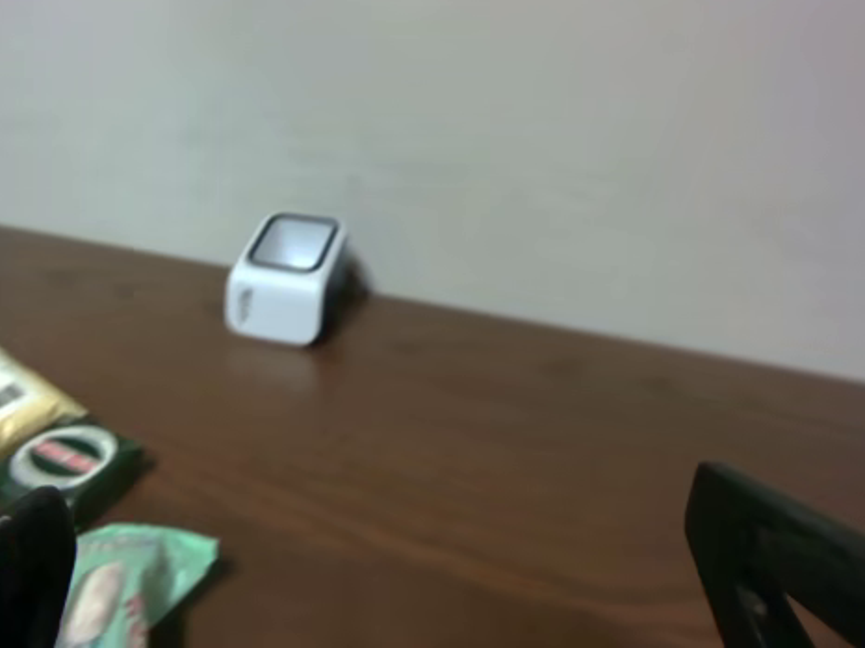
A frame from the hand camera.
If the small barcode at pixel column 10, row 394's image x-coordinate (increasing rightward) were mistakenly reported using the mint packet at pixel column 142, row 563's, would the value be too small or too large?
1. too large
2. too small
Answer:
1
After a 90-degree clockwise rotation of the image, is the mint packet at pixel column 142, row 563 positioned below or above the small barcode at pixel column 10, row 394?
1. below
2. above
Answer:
1
